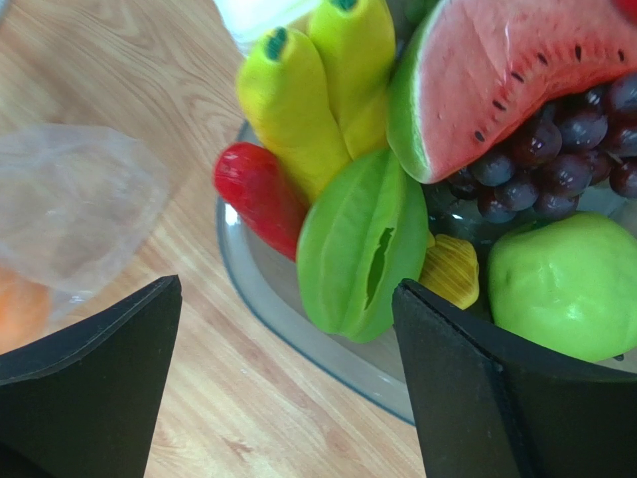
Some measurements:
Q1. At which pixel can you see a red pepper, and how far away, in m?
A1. column 260, row 194, 0.198 m

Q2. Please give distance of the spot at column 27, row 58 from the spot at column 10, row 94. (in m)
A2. roughly 0.033 m

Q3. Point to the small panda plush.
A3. no small panda plush in this image

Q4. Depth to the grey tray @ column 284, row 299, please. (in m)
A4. roughly 0.232 m

